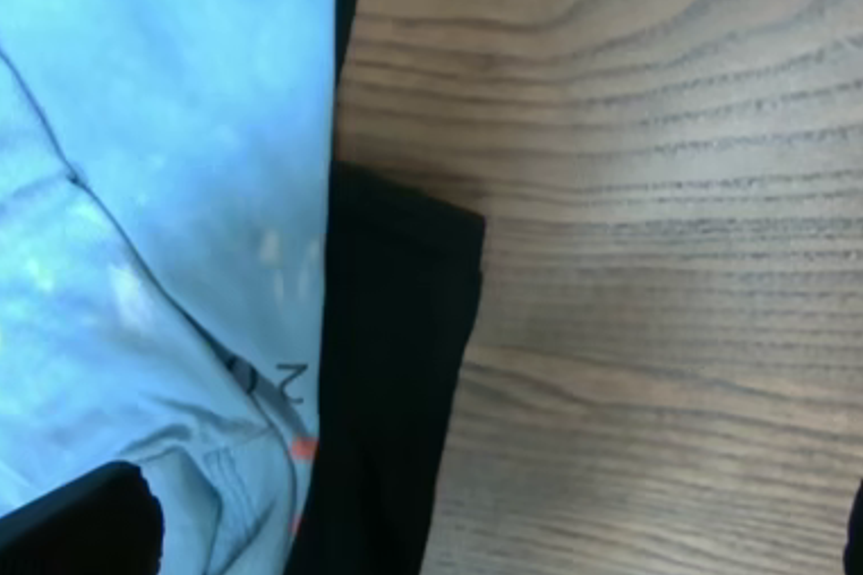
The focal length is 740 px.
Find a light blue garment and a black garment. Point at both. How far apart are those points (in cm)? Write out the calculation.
Light blue garment: pixel (55, 19), depth: about 21.2 cm
Black garment: pixel (402, 256), depth: about 22.2 cm
Offset across the image: about 12.2 cm
Depth offset = 22.2 - 21.2 = 1.0 cm
Distance = sqrt(offset across the image^2 + depth offset^2) = sqrt(12.2^2 + 1.0^2) = 12.2 cm
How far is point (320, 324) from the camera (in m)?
0.22
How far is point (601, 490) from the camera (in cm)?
23.0
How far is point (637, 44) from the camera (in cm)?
21.5
